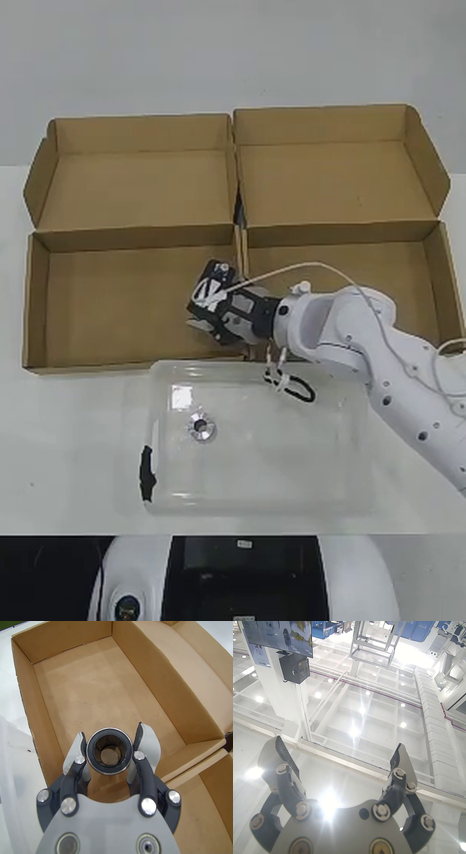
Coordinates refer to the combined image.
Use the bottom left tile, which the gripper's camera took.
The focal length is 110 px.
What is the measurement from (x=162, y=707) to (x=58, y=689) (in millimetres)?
211

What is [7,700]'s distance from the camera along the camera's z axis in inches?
7.90

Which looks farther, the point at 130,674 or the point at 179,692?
the point at 130,674

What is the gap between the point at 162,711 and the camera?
200 millimetres

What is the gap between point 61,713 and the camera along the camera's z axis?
0.635 feet

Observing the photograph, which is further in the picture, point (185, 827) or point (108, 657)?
point (108, 657)

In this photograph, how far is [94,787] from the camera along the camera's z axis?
0.546 feet

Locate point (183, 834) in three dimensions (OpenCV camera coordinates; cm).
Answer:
(10.3, 15.0, 15.8)

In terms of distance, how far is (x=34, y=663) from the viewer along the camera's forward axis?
21.7 centimetres

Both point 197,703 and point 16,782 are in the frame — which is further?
point 16,782

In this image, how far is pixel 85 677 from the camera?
0.21 metres

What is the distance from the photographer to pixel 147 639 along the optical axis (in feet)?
0.52

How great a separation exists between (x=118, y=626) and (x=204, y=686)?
21.4 centimetres

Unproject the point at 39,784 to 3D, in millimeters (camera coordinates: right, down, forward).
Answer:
(-127, 78, 170)

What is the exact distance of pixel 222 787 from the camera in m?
0.14

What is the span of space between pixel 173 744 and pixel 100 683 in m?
0.18

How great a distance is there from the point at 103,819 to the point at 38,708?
0.19 m

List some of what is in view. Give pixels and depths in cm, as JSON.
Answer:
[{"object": "cylindrical bearing", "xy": [91, 753], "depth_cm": 10.7}]
